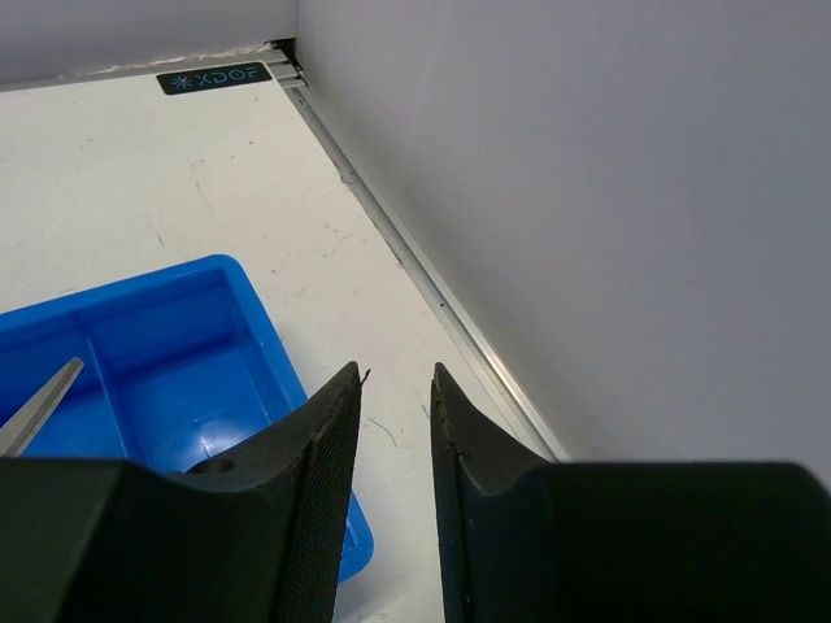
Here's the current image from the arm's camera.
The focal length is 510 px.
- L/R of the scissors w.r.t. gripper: left
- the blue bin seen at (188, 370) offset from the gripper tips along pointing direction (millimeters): 110
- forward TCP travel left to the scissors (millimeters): 21
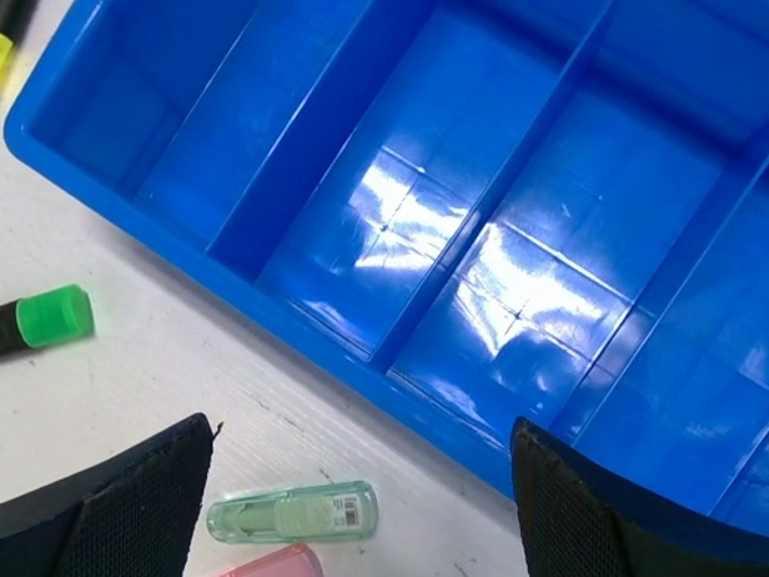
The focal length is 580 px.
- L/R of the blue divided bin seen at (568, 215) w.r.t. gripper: right
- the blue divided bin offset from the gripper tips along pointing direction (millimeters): 147
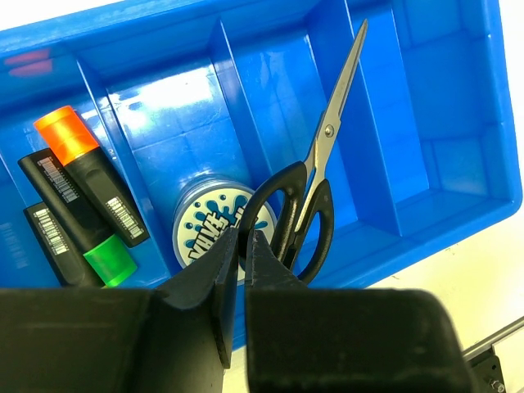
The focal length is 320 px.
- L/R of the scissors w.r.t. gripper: right
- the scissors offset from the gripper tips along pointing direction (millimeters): 18
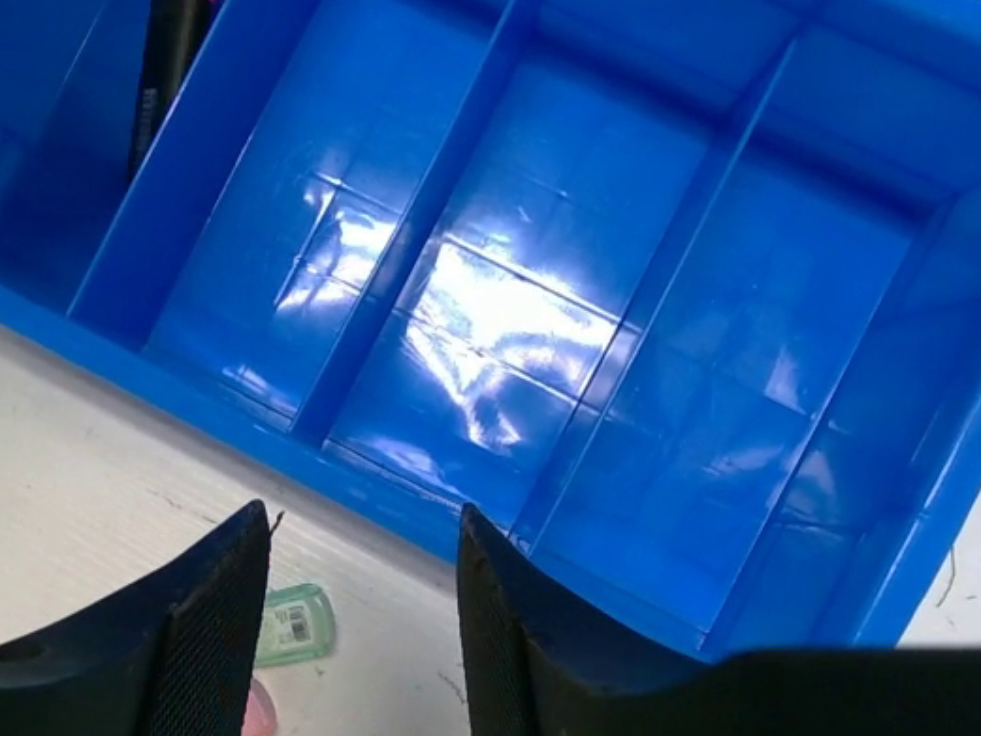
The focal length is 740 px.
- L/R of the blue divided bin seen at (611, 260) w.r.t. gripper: right
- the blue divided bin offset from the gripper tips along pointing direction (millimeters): 144
